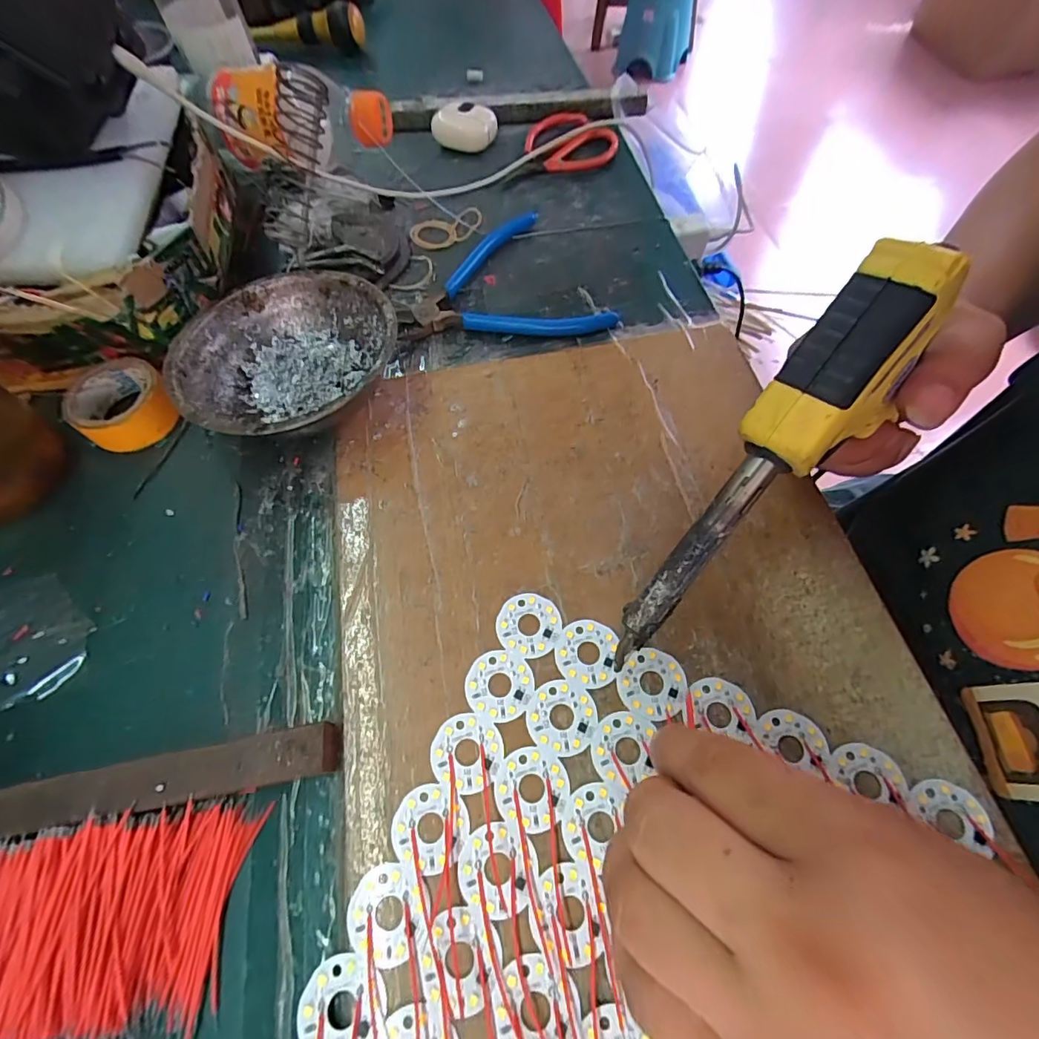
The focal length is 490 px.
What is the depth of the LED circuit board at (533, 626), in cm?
23.3
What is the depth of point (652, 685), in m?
0.217
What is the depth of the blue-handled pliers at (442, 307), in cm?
35.2
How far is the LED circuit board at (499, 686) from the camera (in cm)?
22.0
